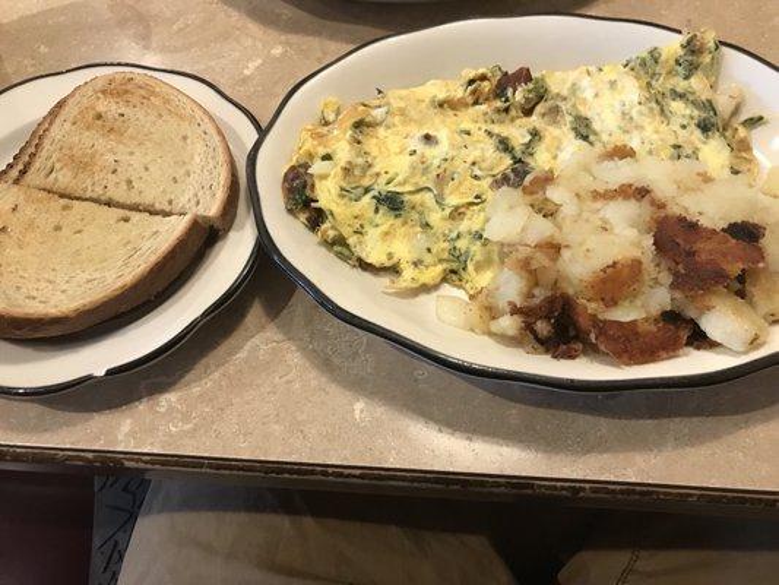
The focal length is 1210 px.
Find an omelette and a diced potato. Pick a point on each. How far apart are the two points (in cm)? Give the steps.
Omelette: at (488, 145), depth ≈ 58.9 cm
Diced potato: at (731, 322), depth ≈ 51.6 cm
Gap across the image ≈ 12.9 cm
Depth gap = 58.9 − 51.6 = 7.3 cm
Straight-line distance = √(gap across the image² + depth gap²) = √(12.9² + 7.3²) = 14.8 cm
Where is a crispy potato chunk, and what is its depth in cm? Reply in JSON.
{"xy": [614, 282], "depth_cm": 52.9}
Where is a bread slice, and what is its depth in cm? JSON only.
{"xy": [132, 151], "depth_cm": 65.0}
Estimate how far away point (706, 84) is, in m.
0.606
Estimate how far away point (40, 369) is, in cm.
57.0
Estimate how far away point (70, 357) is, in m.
0.575
